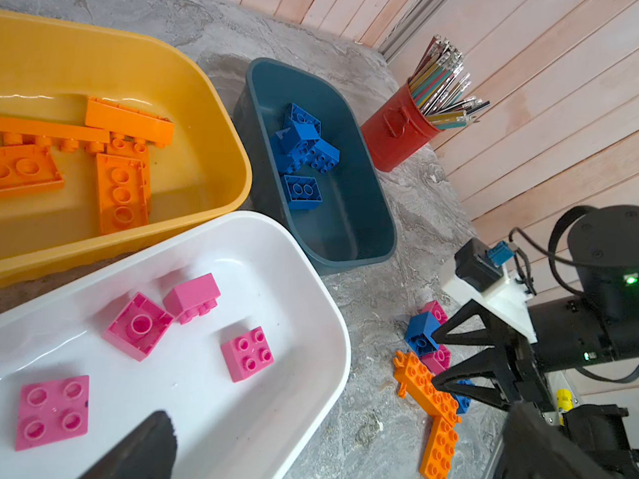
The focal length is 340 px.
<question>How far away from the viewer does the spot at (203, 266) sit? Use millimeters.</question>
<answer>~310 millimeters</answer>
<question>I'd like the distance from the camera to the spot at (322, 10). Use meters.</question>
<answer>~0.64 meters</answer>
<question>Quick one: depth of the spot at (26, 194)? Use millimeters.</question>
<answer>~250 millimeters</answer>
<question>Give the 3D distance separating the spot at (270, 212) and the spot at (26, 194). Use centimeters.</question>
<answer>~18 centimeters</answer>
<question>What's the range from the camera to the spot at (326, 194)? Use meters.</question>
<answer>~0.46 meters</answer>
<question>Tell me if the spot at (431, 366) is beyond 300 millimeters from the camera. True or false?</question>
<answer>True</answer>
